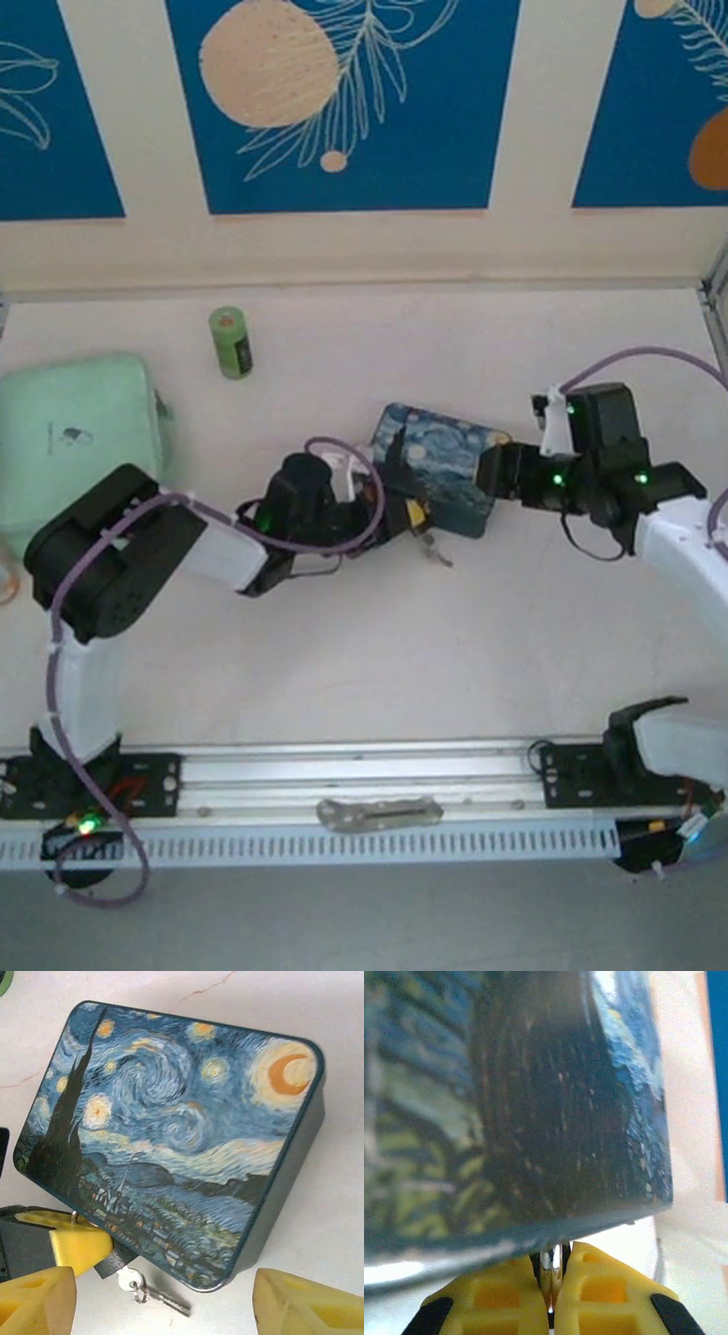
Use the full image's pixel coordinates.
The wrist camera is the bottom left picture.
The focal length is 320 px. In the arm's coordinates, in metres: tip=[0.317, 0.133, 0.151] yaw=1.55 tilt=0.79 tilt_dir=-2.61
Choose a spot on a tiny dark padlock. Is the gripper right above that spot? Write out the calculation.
Tiny dark padlock: pixel (108, 1260)
Going straight down, the gripper lands at: (226, 1264)
Error right in the image ≈ -0.088 m
Error up in the image ≈ -0.005 m
Image right, in the arm's axes = (cos(yaw), sin(yaw)) = (cos(1.55), sin(1.55)) = (0.021, 1.000)
Image up, in the arm's axes = (-sin(yaw), cos(yaw)) = (-1.000, 0.021)
Move = error right × image right + error up × image up = -0.088 × (0.021, 1.000) + (-0.005) × (-1.000, 0.021) = (0.003, -0.088) m
New position = tip + move = (0.317, 0.133) + (0.003, -0.088) = (0.320, 0.045) m
Length of the move = √(0.003² + (-0.088)²) = 0.088 m
Lined up (within 0.02 m)? 0.088 ≥ 0.02, so no
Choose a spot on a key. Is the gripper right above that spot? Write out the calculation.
Key: pixel (129, 1280)
Going straight down, the gripper lands at: (226, 1264)
Error right in the image ≈ -0.090 m
Error up in the image ≈ -0.021 m
Image right, in the arm's axes = (cos(yaw), sin(yaw)) = (cos(1.55), sin(1.55)) = (0.021, 1.000)
Image up, in the arm's axes = (-sin(yaw), cos(yaw)) = (-1.000, 0.021)
Move = error right × image right + error up × image up = -0.090 × (0.021, 1.000) + (-0.021) × (-1.000, 0.021) = (0.019, -0.090) m
New position = tip + move = (0.317, 0.133) + (0.019, -0.090) = (0.336, 0.043) m
Length of the move = √(0.019² + (-0.090)²) = 0.092 m
Lined up (within 0.02 m)? 0.092 ≥ 0.02, so no
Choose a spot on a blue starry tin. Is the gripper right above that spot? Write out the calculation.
Blue starry tin: pixel (179, 1134)
Going straight down, the gripper lands at: (226, 1264)
Error right in the image ≈ -0.024 m
Error up in the image ≈ 0.065 m
Image right, in the arm's axes = (cos(yaw), sin(yaw)) = (cos(1.55), sin(1.55)) = (0.021, 1.000)
Image up, in the arm's axes = (-sin(yaw), cos(yaw)) = (-1.000, 0.021)
Move = error right × image right + error up × image up = -0.024 × (0.021, 1.000) + 0.065 × (-1.000, 0.021) = (-0.066, -0.023) m
New position = tip + move = (0.317, 0.133) + (-0.066, -0.023) = (0.251, 0.110) m
Length of the move = √((-0.066)² + (-0.023)²) = 0.070 m
Lined up (within 0.02 m)? 0.070 ≥ 0.02, so no
